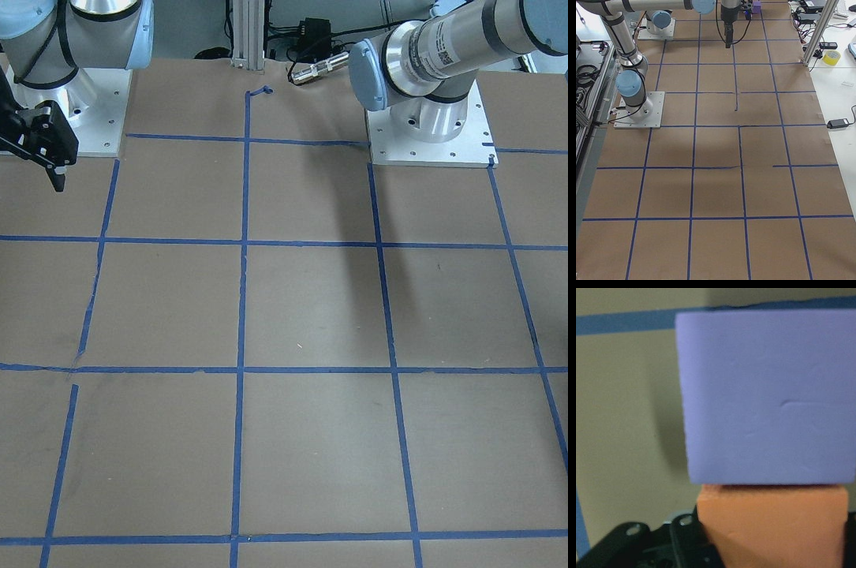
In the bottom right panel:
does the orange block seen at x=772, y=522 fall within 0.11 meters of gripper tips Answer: Yes.
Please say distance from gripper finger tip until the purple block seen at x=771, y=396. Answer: Around 3.3 inches to the purple block seen at x=771, y=396.
